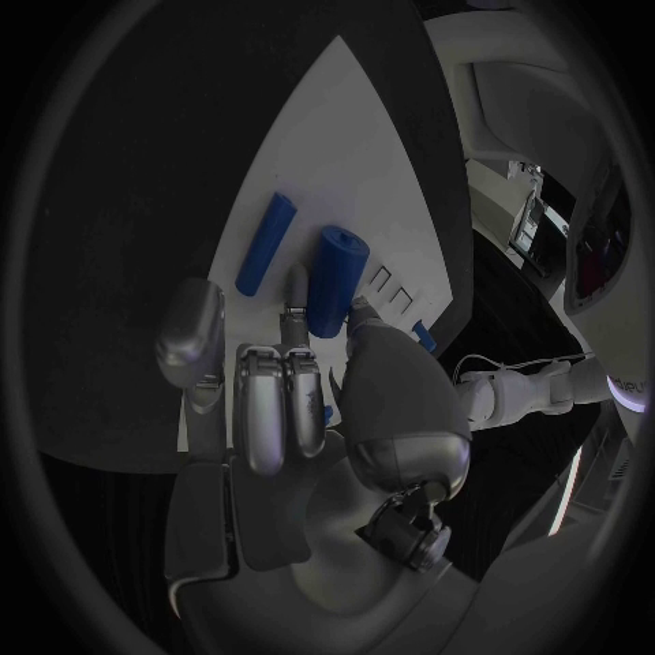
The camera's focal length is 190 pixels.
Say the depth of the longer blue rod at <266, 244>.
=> 9cm
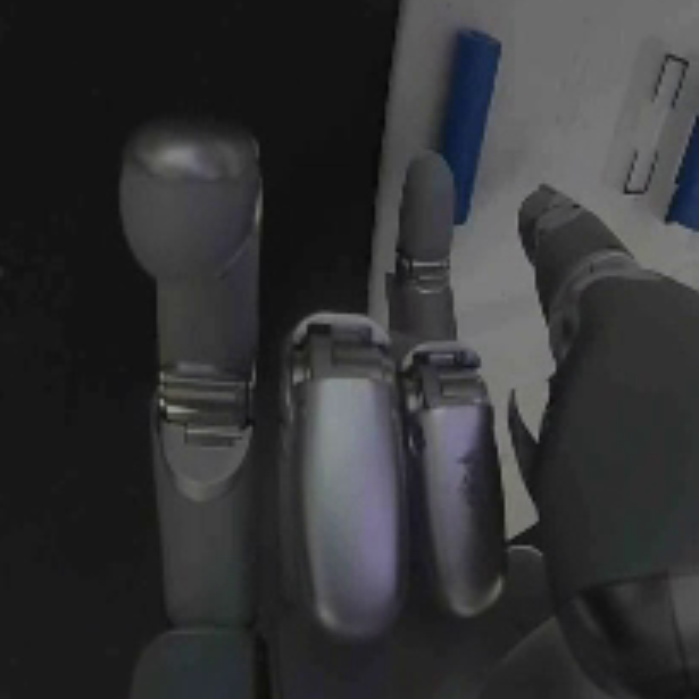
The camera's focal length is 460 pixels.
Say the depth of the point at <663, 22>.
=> 14cm
